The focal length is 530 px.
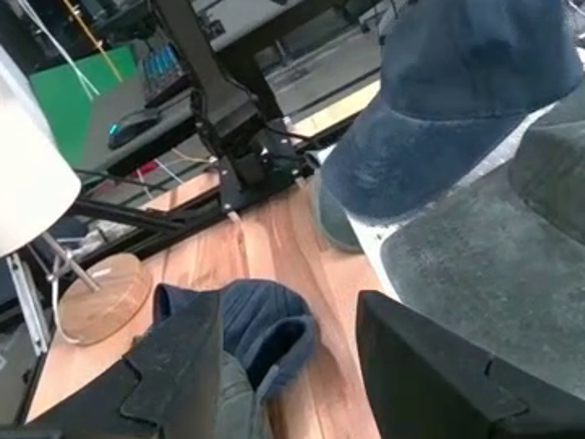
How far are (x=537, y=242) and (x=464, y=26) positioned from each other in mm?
128

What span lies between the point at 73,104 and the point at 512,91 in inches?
142.90

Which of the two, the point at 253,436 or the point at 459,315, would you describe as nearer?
the point at 459,315

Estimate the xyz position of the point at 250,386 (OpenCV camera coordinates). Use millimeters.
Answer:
(-37, 144, 452)

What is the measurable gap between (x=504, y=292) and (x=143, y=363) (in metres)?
0.204

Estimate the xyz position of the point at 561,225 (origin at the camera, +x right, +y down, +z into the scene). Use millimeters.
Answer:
(119, 3, 245)

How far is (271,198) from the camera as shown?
75.2 centimetres

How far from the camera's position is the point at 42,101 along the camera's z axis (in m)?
3.377

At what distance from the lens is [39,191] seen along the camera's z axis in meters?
0.582

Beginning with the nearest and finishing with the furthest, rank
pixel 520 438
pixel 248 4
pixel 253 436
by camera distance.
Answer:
pixel 520 438
pixel 253 436
pixel 248 4

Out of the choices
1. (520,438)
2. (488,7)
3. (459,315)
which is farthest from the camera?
(488,7)

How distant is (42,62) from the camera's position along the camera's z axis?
3.435 metres

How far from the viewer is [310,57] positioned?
11.769 feet

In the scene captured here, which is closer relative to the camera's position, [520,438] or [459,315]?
[520,438]

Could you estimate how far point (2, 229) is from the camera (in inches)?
22.30

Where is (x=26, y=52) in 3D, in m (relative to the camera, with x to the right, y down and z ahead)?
(-1.789, -1.125, 3.378)

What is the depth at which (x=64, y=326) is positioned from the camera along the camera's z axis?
27.08 inches

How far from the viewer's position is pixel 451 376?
71mm

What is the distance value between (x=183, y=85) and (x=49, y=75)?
8.969 ft

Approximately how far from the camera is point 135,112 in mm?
1125

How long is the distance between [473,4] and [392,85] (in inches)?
2.88

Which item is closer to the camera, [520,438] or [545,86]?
[520,438]

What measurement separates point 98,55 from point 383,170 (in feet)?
11.885
